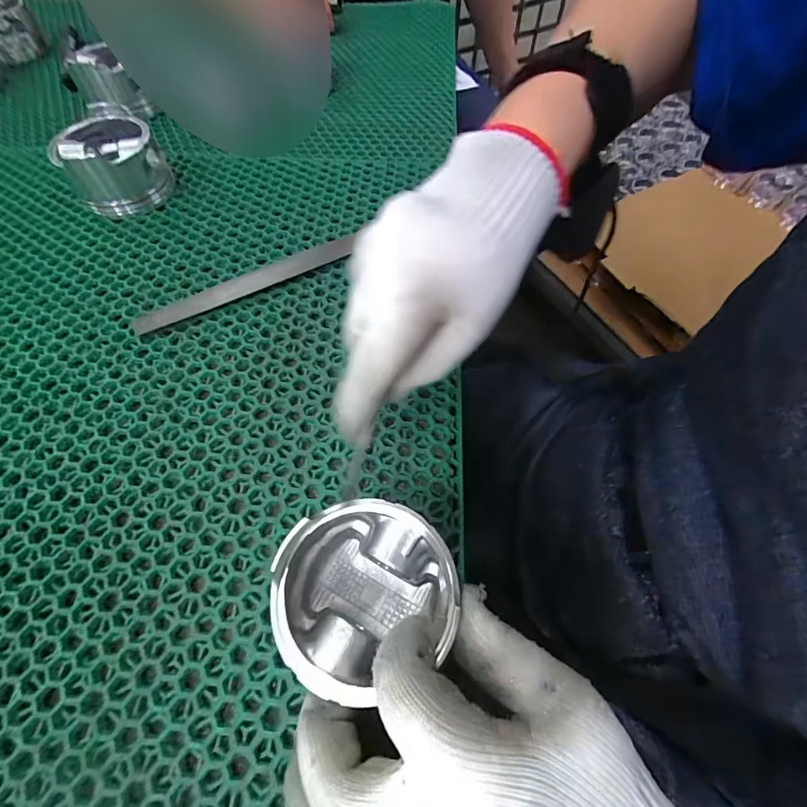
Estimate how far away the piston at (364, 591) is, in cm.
18.4
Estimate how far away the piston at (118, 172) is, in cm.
34.7
